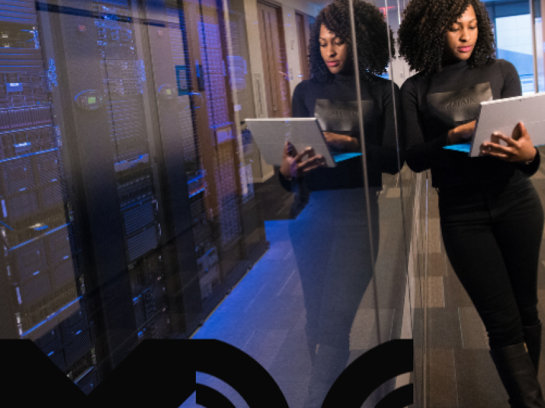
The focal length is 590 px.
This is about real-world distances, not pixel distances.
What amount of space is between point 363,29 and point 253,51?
0.42 meters

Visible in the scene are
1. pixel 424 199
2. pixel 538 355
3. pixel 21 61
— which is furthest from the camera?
pixel 424 199

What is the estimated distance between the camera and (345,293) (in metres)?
0.77

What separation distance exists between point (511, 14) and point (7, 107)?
16442 millimetres

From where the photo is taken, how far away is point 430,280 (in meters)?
3.29

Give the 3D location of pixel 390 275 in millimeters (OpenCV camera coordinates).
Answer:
(260, 159, 1314)

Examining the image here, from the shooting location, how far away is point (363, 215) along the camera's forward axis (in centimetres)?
87

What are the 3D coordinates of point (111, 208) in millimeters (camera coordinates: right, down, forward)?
(-126, 3, 453)

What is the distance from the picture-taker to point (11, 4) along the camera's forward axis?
0.40m

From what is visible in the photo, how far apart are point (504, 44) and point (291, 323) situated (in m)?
16.2

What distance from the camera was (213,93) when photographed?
545 millimetres

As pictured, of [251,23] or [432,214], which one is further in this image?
[432,214]

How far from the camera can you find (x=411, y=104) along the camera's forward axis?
1.63 meters

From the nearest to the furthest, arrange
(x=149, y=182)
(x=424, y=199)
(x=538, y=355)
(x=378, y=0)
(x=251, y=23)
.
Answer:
1. (x=149, y=182)
2. (x=251, y=23)
3. (x=378, y=0)
4. (x=538, y=355)
5. (x=424, y=199)

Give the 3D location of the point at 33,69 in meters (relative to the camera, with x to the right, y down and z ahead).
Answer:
(-0.16, -0.09, 0.39)

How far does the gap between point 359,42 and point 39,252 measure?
0.68 m

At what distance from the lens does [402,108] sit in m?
1.63

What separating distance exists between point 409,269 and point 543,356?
0.63 m

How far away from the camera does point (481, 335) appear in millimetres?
2488

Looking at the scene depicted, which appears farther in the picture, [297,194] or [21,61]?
[297,194]

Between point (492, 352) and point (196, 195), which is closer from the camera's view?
point (196, 195)

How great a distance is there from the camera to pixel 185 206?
0.52m

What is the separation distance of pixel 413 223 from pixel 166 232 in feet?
10.3
